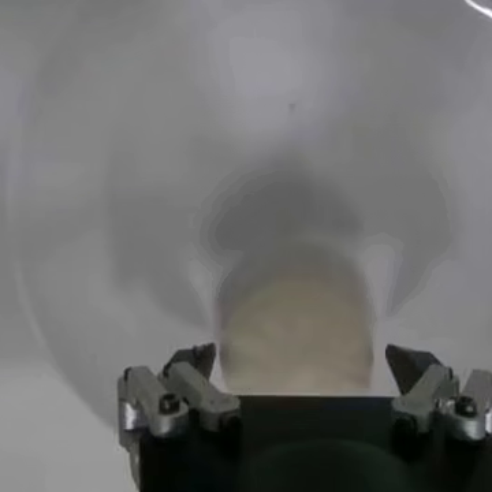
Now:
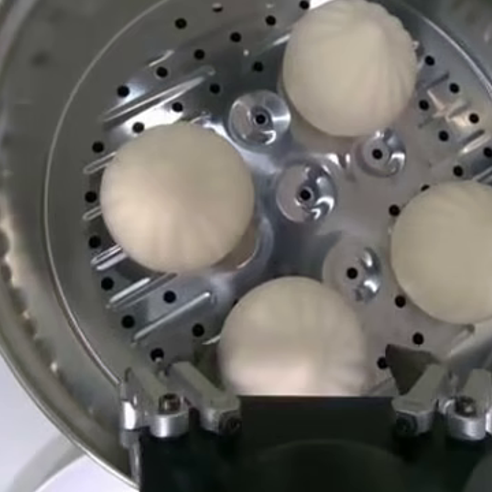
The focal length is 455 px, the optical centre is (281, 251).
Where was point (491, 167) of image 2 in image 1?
out of view
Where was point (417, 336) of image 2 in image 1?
out of view
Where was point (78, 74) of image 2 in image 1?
out of view
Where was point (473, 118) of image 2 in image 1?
out of view
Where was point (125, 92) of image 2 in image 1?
out of view
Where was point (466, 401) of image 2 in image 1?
on the gripper
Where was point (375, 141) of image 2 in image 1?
out of view
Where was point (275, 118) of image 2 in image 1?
out of view
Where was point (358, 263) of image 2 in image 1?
out of view
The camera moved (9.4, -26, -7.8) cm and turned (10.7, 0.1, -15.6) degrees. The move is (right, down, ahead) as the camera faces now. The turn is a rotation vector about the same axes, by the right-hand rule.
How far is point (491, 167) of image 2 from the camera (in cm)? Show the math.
Match in image 1: out of view, so can't triangulate
Depth: about 27.2 cm
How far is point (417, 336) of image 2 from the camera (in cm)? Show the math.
Match in image 1: out of view, so can't triangulate
Depth: about 25.9 cm
